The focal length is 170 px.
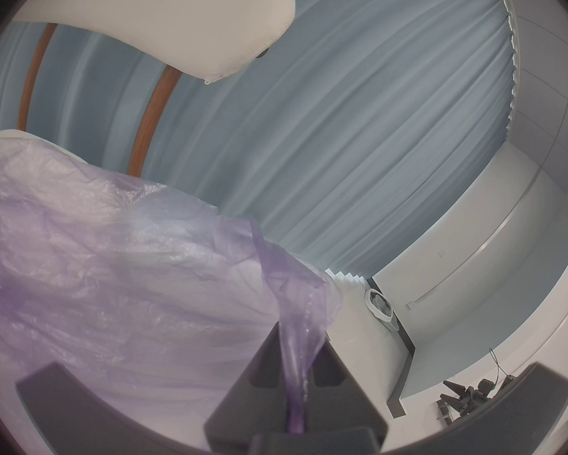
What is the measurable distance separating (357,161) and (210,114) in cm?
63.2

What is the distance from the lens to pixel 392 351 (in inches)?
49.03

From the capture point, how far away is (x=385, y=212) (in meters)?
1.110

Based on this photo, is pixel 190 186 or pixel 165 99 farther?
pixel 190 186

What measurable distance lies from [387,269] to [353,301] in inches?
34.36

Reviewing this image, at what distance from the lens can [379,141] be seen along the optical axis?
0.683 meters

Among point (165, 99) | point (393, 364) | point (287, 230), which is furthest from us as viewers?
point (393, 364)

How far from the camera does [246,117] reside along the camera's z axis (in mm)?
520

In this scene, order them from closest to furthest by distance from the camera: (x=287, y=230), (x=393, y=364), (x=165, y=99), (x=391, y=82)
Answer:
(x=165, y=99)
(x=391, y=82)
(x=287, y=230)
(x=393, y=364)

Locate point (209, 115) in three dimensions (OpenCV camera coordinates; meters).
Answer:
(-0.204, -0.300, 0.402)

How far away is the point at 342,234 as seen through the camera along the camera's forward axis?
1.136 m

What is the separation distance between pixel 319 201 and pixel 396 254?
5.185ft

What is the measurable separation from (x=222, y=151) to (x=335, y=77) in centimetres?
44.7

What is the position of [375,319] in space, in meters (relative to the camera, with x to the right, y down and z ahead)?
(0.906, 0.922, 1.493)

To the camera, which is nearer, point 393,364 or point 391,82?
point 391,82

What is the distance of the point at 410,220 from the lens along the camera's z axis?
1.326 meters

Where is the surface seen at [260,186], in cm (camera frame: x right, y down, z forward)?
(-10.0, -17.6, 74.0)

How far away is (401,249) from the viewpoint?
174.9 centimetres

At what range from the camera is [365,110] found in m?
0.553

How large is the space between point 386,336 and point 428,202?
1.333 meters

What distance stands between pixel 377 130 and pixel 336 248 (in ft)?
2.709

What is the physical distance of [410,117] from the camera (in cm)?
62.4

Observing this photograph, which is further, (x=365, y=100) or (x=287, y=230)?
(x=287, y=230)
